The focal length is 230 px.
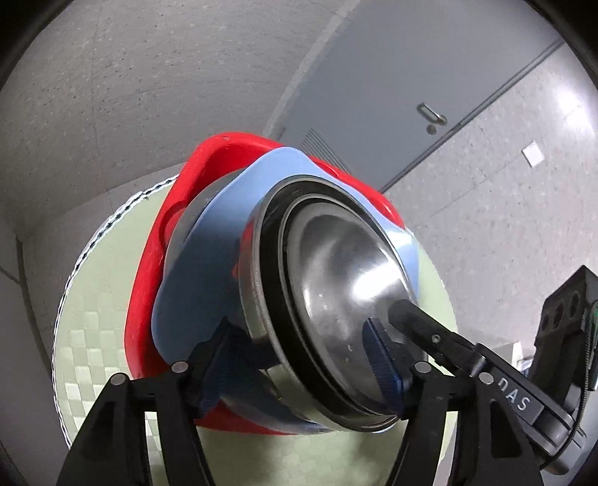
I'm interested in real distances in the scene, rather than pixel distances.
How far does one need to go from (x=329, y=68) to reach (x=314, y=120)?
1.280 ft

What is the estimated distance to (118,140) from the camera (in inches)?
30.90

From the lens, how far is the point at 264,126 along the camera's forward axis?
1.479 m

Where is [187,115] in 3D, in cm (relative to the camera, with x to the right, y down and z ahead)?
(-59.9, -76.9, 97.6)

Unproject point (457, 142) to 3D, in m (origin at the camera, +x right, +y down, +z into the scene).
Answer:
(0.762, -0.551, 0.810)

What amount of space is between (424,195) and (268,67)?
1116mm

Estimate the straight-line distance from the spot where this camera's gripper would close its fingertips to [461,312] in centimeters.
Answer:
139.6

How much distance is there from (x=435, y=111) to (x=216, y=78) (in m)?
1.105

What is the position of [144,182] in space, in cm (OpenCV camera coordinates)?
(-95.2, -46.9, 115.9)

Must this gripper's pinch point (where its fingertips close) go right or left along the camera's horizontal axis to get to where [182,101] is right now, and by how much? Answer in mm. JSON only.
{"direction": "left", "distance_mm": 587}

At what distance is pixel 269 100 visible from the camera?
1246 mm

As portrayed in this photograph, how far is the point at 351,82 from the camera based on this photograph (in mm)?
1050

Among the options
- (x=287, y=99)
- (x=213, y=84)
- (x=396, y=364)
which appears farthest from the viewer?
(x=287, y=99)

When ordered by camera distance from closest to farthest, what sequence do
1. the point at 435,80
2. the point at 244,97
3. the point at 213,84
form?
the point at 435,80 < the point at 213,84 < the point at 244,97

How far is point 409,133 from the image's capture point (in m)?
0.978

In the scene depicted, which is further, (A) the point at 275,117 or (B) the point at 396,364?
(A) the point at 275,117

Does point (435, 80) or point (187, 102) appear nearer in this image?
point (435, 80)

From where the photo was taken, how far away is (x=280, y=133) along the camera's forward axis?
1598 mm

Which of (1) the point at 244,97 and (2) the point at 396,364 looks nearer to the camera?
(2) the point at 396,364

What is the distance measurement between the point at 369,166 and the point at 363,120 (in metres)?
0.281

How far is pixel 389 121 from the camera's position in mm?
1023

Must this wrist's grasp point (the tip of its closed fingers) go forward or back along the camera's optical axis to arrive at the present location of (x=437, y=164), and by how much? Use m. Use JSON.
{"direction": "forward", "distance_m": 0.808}

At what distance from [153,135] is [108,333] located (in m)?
1.202

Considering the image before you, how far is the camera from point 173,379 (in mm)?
63

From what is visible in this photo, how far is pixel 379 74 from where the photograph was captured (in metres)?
0.917

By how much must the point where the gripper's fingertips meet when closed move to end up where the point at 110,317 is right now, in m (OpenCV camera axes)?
(-0.207, 0.032, 0.058)

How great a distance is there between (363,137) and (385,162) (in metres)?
0.201
